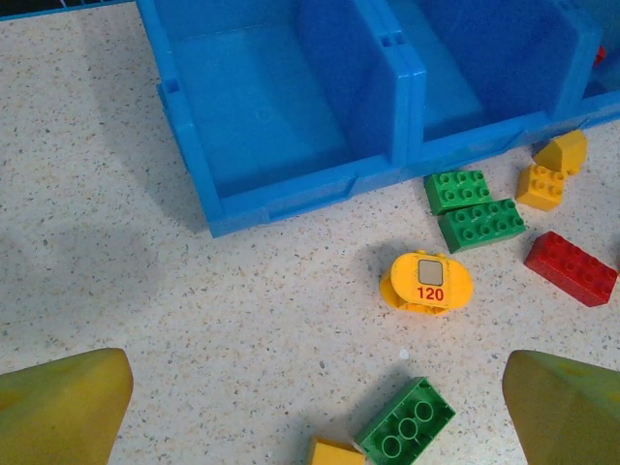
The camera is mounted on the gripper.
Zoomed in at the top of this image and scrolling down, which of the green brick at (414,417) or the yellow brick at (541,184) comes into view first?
The yellow brick
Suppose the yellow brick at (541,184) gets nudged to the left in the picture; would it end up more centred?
Yes
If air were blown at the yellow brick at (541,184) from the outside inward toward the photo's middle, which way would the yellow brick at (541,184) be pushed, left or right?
Left
